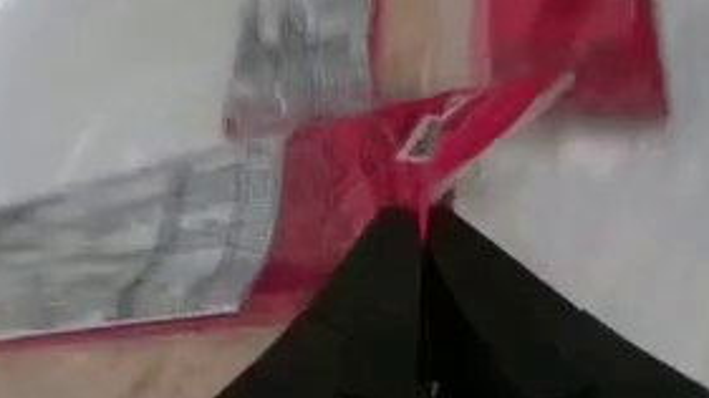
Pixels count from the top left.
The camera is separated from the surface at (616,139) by 176 mm.
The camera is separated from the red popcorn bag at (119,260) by 184 mm.
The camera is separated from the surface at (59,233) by 198 mm.
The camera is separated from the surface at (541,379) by 65 mm.
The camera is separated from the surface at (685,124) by 174 mm.
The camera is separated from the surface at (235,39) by 220 mm.
